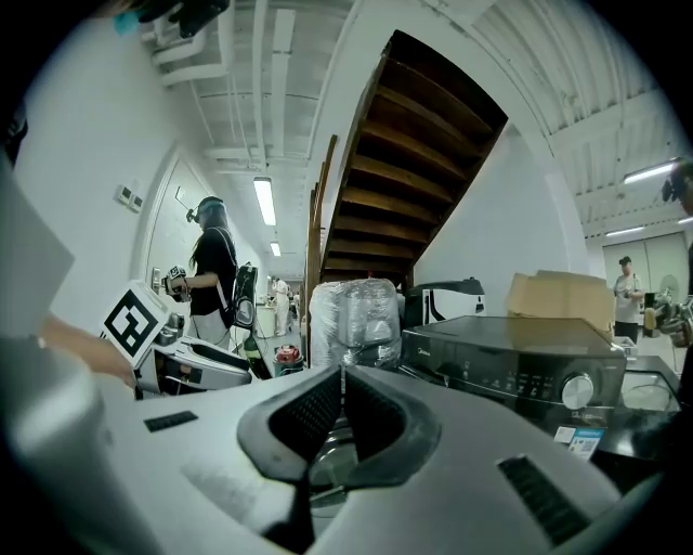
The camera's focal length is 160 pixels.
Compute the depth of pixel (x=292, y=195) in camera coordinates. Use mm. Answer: 2235
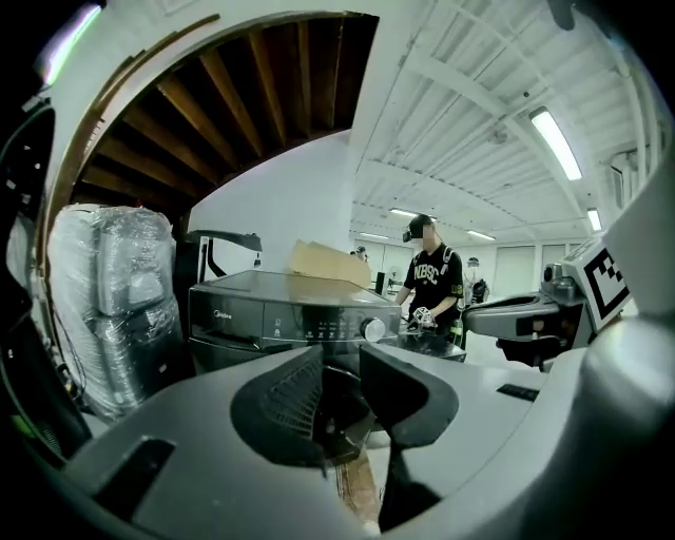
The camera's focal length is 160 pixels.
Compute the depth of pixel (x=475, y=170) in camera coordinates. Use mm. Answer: 1699
